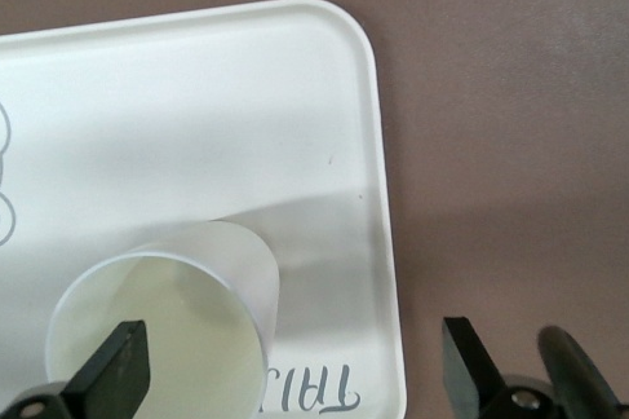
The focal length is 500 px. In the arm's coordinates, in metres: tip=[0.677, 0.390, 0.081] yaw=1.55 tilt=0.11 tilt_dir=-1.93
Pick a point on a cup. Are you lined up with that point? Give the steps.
Cup: at (202, 285)
Going straight down, the gripper lands at: (320, 255)
Error right in the picture ≈ -0.059 m
Error up in the picture ≈ -0.016 m
Picture right, in the arm's axes = (cos(yaw), sin(yaw)) = (cos(1.55), sin(1.55)) = (0.021, 1.000)
Picture up, in the arm's axes = (-sin(yaw), cos(yaw)) = (-1.000, 0.021)
Move = error right × picture right + error up × picture up = -0.059 × (0.021, 1.000) + (-0.016) × (-1.000, 0.021) = (0.015, -0.059) m
Goal = tip + move = (0.677, 0.390) + (0.015, -0.059) = (0.692, 0.331) m
Distance to move = √(0.015² + (-0.059)²) = 0.061 m
Lined up (within 0.02 m)? 0.061 ≥ 0.02, so no
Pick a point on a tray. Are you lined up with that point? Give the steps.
Tray: at (72, 145)
Going straight down, the gripper lands at: (320, 255)
Error right in the picture ≈ -0.123 m
Error up in the picture ≈ 0.053 m
Picture right, in the arm's axes = (cos(yaw), sin(yaw)) = (cos(1.55), sin(1.55)) = (0.021, 1.000)
Picture up, in the arm's axes = (-sin(yaw), cos(yaw)) = (-1.000, 0.021)
Move = error right × picture right + error up × picture up = -0.123 × (0.021, 1.000) + 0.053 × (-1.000, 0.021) = (-0.056, -0.122) m
Goal = tip + move = (0.677, 0.390) + (-0.056, -0.122) = (0.621, 0.268) m
Distance to move = √((-0.056)² + (-0.122)²) = 0.134 m
Lined up (within 0.02 m)? 0.134 ≥ 0.02, so no
